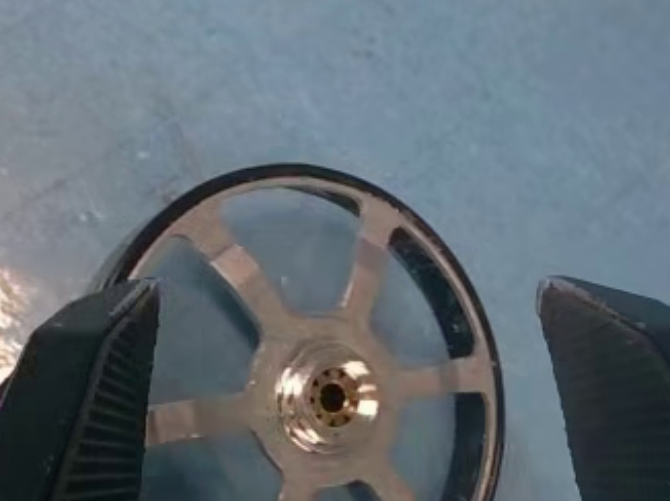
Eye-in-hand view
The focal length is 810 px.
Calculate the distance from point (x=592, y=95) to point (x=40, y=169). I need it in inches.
The distance is about 5.6 inches.
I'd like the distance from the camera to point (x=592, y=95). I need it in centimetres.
It's about 21.8 centimetres away.
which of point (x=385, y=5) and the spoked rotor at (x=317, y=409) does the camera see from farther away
Point (x=385, y=5) is further.
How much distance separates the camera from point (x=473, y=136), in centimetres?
Around 19.9 centimetres.
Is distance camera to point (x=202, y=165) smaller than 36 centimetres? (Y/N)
Y.
